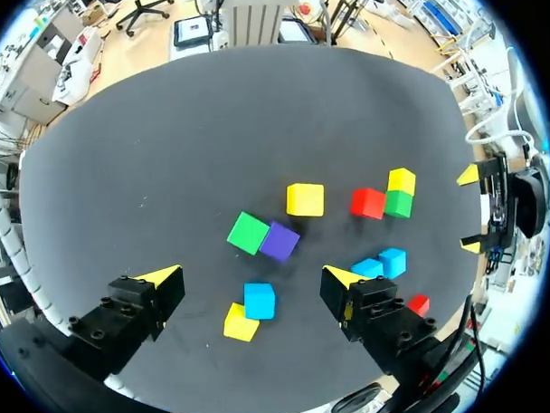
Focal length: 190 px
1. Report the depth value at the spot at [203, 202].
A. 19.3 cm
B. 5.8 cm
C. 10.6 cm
A. 19.3 cm
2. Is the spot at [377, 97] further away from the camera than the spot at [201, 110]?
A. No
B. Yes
B. Yes
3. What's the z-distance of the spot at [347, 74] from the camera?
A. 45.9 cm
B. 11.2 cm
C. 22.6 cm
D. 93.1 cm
C. 22.6 cm
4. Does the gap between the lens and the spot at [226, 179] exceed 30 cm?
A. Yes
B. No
B. No
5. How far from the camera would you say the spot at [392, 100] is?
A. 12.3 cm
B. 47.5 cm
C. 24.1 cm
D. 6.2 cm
C. 24.1 cm
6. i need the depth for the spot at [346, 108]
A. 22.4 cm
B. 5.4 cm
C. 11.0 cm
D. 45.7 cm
A. 22.4 cm
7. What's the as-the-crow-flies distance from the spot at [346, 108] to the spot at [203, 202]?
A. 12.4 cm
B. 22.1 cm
B. 22.1 cm
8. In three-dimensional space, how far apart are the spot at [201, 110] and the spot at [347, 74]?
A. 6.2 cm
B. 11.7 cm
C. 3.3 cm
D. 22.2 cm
D. 22.2 cm
